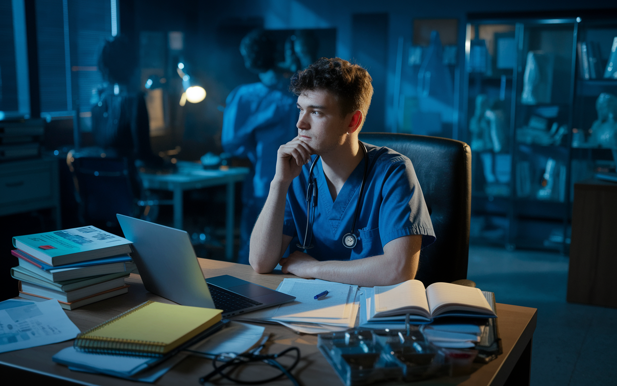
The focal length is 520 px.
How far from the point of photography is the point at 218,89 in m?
4.43

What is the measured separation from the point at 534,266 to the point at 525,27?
6.17 ft

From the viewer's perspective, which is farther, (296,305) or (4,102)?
(4,102)

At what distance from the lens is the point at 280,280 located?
4.57 feet

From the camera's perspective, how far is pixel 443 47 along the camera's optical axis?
434 cm

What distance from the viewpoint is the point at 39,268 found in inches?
46.9

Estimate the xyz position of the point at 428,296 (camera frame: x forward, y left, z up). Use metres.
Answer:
(1.12, -0.26, -0.22)

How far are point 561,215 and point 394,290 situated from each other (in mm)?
3764

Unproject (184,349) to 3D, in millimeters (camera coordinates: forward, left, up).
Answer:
(929, 224, -281)

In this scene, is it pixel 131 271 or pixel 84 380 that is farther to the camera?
pixel 131 271

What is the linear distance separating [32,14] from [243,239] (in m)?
2.30

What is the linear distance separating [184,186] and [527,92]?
9.13ft

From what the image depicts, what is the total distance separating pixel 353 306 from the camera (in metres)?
1.15

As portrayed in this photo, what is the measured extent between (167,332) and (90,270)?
0.36m

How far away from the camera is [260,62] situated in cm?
411

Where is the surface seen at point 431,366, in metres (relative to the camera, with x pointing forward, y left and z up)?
(0.85, -0.20, -0.29)

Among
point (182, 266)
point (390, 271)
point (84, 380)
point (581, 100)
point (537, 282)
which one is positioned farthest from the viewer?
point (581, 100)

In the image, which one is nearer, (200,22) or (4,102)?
(4,102)

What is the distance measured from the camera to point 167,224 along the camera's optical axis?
4.07 metres

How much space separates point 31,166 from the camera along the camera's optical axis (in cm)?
360

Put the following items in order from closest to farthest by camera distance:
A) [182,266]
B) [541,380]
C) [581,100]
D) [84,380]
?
[84,380]
[182,266]
[541,380]
[581,100]

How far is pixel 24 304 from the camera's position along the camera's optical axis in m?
1.18

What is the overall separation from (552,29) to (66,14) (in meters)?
3.88
